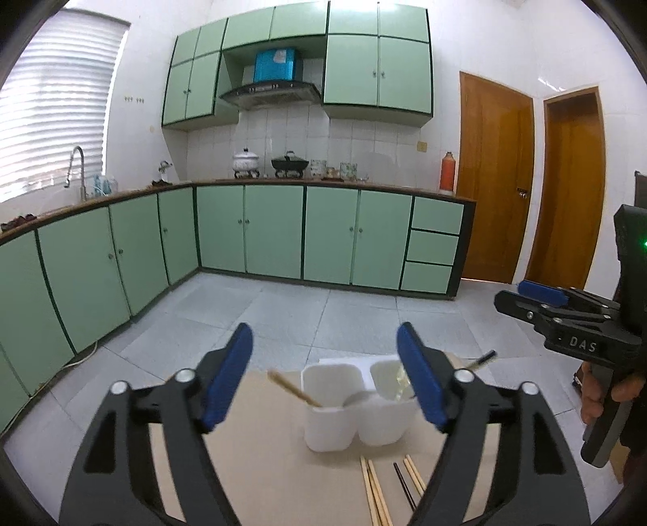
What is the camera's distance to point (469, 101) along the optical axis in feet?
5.170

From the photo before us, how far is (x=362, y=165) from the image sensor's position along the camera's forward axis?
1.972 metres

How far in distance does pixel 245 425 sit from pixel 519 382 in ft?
4.325

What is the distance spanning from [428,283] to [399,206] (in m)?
0.596

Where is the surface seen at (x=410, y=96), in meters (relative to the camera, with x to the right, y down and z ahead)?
(0.578, -1.144, 1.332)

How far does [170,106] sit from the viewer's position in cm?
156.5

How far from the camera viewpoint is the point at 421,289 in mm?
1708

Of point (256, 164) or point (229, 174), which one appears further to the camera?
point (229, 174)

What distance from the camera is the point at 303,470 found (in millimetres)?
233

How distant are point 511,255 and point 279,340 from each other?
2.302 meters

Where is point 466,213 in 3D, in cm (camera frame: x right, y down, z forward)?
(94.8, -35.5, 146.1)

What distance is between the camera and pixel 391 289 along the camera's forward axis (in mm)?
1747

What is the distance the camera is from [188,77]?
4.760ft

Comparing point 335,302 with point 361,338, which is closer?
point 361,338

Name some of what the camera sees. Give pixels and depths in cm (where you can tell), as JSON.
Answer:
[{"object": "white two-compartment holder", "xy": [344, 409], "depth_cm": 21.8}, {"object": "black chopstick", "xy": [481, 358]}, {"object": "wooden chopstick", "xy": [291, 389], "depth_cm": 16.8}, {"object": "tan tabletop", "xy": [263, 465], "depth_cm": 23.3}]

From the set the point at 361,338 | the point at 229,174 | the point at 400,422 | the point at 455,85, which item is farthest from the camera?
the point at 229,174

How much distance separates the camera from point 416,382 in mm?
83

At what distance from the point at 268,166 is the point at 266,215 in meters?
0.674
